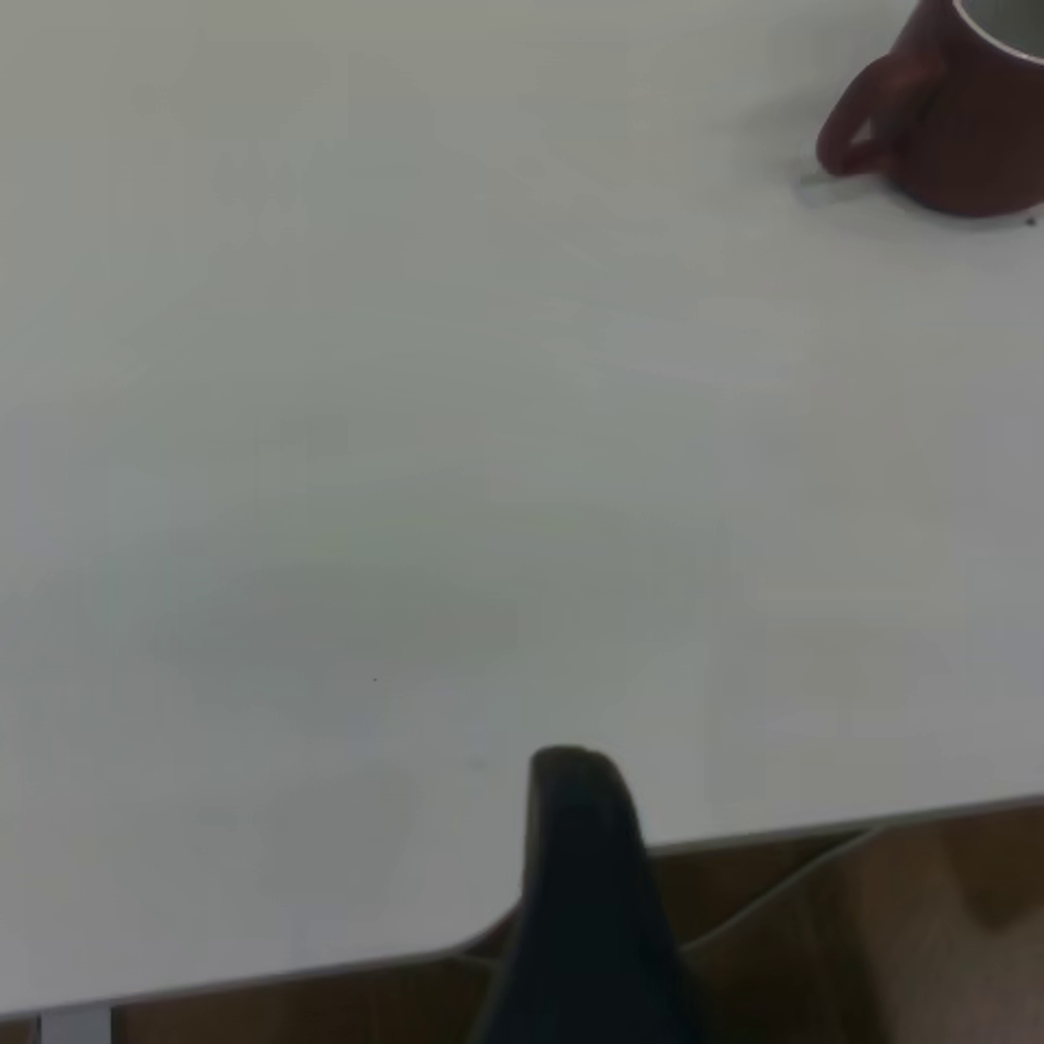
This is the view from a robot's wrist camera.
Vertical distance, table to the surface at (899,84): 0.07 m
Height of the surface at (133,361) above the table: 0.00 m
